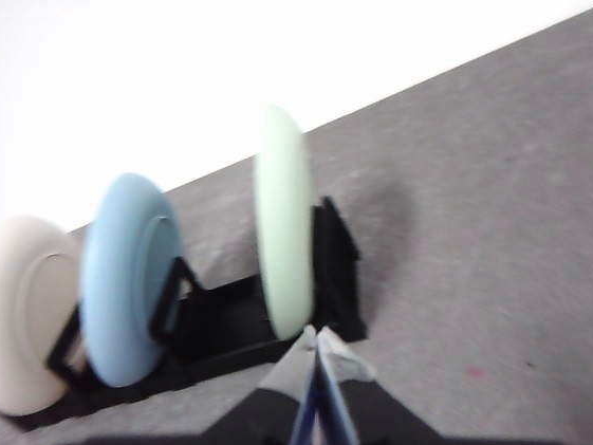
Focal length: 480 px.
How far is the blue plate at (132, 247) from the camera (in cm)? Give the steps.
Actual span ≈ 18.1 cm
Edges: (106, 384), (146, 179)
Span in pixels = √((146 − 106)² + (384 − 179)²) = 209 px
Distance = focal length × actual span / span in pixels = 480 × 18.1 / 209 = 41.6 cm
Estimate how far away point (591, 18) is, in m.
0.63
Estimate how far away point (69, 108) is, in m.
0.76
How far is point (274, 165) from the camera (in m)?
0.32
